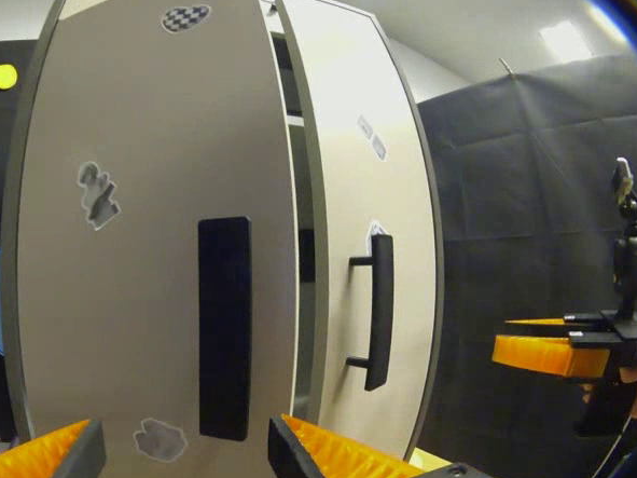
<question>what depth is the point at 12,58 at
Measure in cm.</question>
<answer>56.5 cm</answer>
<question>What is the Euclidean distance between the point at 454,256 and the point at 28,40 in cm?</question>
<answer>162.7 cm</answer>
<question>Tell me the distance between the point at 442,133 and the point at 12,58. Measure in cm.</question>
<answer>150.7 cm</answer>
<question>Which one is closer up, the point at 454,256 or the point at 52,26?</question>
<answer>The point at 52,26</answer>
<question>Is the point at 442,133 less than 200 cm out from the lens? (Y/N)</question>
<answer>Y</answer>
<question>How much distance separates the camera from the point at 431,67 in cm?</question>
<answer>237.4 cm</answer>
